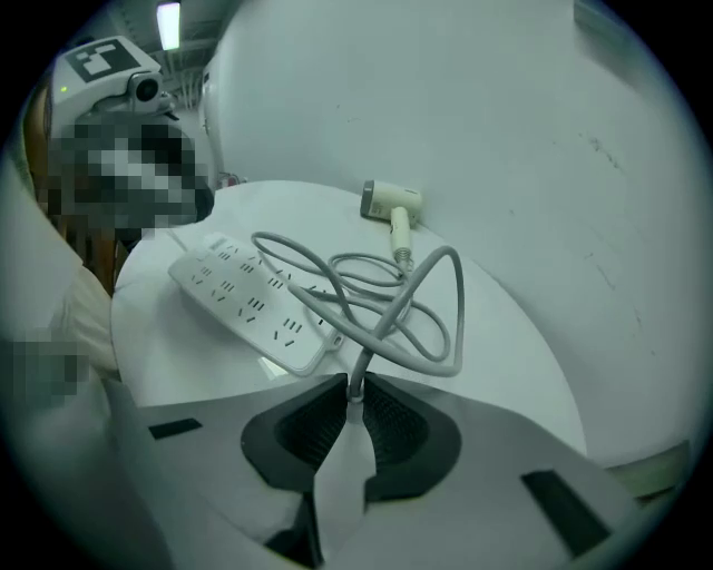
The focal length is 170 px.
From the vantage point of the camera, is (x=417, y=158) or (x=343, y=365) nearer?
(x=343, y=365)

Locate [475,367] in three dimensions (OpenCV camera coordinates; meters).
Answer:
(0.150, 0.104, 0.174)

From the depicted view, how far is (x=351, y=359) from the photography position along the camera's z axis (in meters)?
0.154

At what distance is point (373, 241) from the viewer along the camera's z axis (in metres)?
0.291

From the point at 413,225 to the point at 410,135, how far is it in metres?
0.200

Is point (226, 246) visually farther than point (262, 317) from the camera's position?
Yes

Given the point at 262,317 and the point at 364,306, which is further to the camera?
the point at 364,306

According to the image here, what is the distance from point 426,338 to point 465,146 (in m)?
0.337

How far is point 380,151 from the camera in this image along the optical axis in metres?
0.343

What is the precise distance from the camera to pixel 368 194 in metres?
0.300

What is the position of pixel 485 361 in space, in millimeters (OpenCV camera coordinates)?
(171, 101, 181)

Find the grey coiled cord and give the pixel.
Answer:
(383, 328)

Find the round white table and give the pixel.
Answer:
(188, 345)

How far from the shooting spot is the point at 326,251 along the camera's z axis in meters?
0.254

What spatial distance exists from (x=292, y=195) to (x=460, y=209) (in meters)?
0.381

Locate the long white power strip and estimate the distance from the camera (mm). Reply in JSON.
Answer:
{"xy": [251, 295], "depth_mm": 151}

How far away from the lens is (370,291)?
21.4 centimetres

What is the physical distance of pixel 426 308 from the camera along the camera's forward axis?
0.212 meters

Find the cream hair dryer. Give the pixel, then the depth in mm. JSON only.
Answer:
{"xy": [390, 200], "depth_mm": 300}

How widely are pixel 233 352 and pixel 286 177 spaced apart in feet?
2.760

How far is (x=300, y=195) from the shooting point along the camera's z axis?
0.373m
